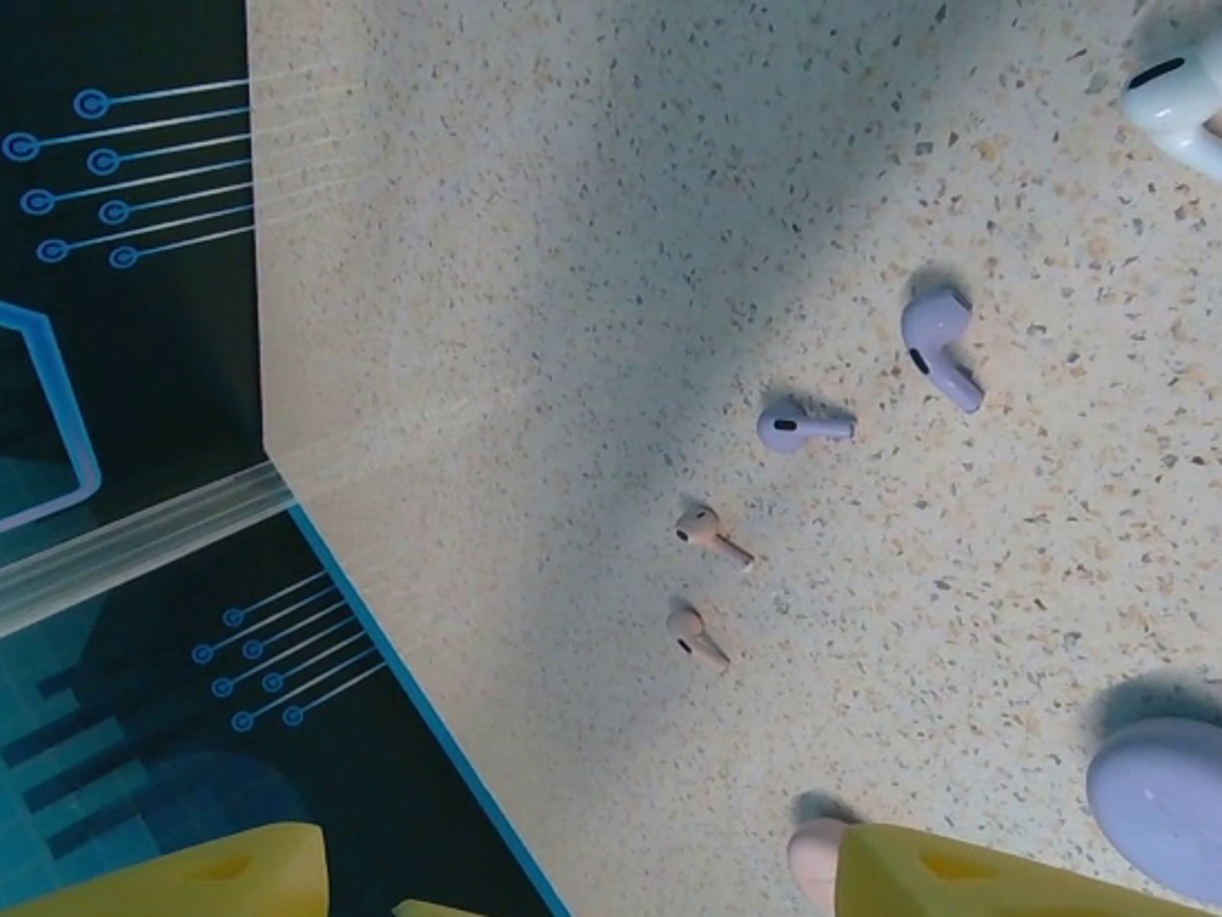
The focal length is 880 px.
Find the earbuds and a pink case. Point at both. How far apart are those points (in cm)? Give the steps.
Earbuds: at (935, 346), depth ≈ 22.0 cm
Pink case: at (820, 855), depth ≈ 34.6 cm
Offset across the image ≈ 17.5 cm
Depth offset = 34.6 − 22.0 = 12.6 cm
Straight-line distance = √(offset across the image² + depth offset²) = √(17.5² + 12.6²) = 21.6 cm
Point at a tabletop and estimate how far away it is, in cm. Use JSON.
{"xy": [526, 268], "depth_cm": 36.3}
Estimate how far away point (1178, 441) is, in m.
0.194
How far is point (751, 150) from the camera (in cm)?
25.0
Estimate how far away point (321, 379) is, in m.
0.612
